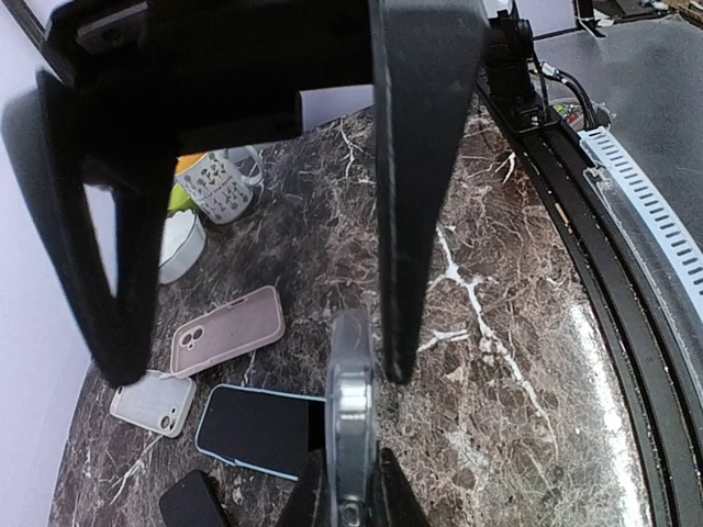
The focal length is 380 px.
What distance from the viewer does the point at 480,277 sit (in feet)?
1.083

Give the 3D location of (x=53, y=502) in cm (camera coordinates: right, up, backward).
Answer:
(-43.2, -35.4, -36.6)

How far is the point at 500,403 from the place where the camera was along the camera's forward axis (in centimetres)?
25.4

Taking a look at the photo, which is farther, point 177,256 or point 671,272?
point 177,256

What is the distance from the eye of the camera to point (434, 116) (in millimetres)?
61

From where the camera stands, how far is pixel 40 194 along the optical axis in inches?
2.64

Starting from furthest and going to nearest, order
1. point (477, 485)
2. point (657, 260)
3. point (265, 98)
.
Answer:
point (657, 260) > point (477, 485) > point (265, 98)

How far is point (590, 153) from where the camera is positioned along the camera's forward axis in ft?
1.157

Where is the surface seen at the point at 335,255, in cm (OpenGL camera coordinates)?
(-0.8, 1.1, -43.1)

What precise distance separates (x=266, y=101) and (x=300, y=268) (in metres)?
0.342

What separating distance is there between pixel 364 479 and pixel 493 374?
0.229 m

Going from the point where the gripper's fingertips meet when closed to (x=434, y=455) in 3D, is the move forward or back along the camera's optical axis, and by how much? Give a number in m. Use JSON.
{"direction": "forward", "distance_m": 0.159}

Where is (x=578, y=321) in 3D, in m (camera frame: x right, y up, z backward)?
(0.190, -0.046, -0.262)

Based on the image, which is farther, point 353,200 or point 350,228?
point 353,200

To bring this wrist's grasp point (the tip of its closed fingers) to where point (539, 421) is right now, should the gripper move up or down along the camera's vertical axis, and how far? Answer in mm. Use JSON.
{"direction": "down", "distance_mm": 59}

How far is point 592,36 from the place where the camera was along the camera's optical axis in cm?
50.3

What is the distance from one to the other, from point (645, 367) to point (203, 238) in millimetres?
588

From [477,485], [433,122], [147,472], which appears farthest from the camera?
[147,472]

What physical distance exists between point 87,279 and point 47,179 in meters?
0.026

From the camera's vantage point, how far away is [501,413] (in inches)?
9.78

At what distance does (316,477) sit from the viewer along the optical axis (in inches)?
2.94

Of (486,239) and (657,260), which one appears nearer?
(657,260)

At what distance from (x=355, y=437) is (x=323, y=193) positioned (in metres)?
0.467

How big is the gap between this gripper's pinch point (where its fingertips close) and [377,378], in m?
0.227

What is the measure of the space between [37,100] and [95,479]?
1.672ft

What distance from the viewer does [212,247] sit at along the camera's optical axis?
1.848 ft

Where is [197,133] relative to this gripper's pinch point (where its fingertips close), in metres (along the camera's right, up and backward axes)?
(-0.051, 0.098, -0.021)
